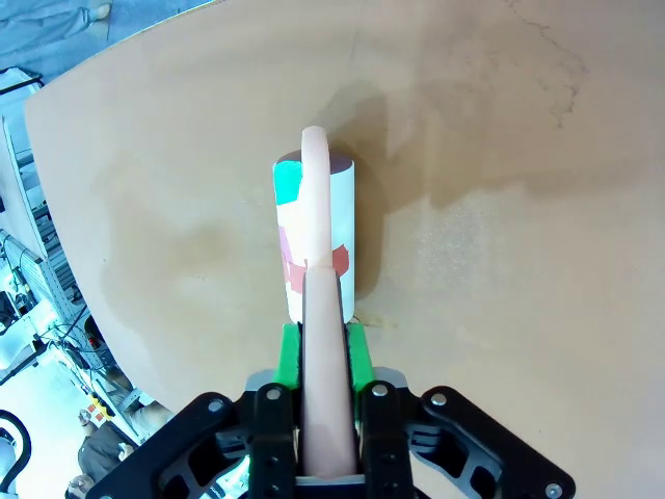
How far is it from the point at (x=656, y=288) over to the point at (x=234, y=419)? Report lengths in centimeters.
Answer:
Approximately 21.6 centimeters.
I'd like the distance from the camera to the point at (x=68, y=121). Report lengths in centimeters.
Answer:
Approximately 34.6 centimeters.
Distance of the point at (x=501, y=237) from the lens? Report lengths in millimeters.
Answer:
Approximately 189 millimeters.
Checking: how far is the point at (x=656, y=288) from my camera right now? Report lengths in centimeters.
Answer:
Approximately 15.2 centimeters.
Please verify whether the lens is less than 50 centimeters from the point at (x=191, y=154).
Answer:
Yep.
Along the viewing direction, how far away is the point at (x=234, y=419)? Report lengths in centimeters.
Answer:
Approximately 10.2 centimeters.
